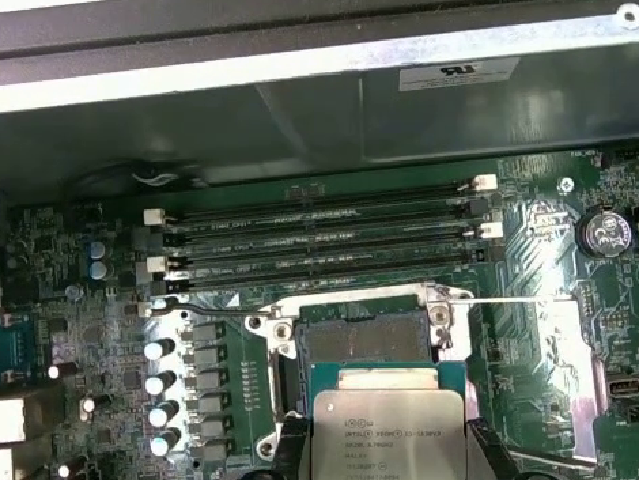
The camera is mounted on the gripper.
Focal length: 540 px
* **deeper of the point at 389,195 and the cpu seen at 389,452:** the point at 389,195
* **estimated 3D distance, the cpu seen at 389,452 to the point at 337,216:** 118 millimeters
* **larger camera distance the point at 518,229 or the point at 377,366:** the point at 518,229
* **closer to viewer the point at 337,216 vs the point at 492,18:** the point at 492,18
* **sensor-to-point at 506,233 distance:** 237 millimeters
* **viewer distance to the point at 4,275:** 242 millimeters
